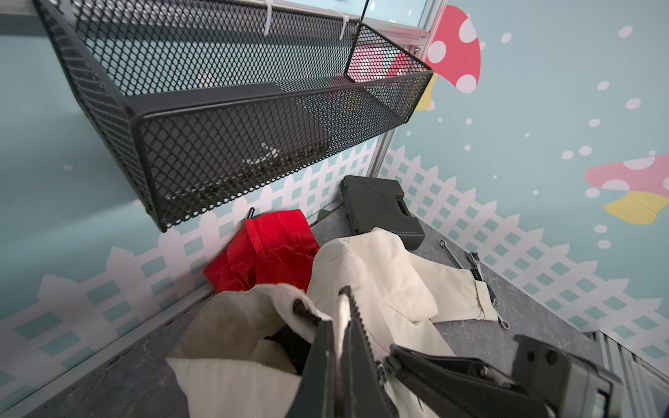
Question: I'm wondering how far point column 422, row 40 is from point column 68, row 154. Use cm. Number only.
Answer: 67.6

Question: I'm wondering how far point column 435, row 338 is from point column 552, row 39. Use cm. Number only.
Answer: 60.1

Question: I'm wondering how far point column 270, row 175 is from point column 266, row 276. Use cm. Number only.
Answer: 27.0

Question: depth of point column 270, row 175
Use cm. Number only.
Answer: 20.1

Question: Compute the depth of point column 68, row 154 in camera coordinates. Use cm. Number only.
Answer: 22.9

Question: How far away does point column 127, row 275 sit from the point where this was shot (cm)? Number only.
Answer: 34.0

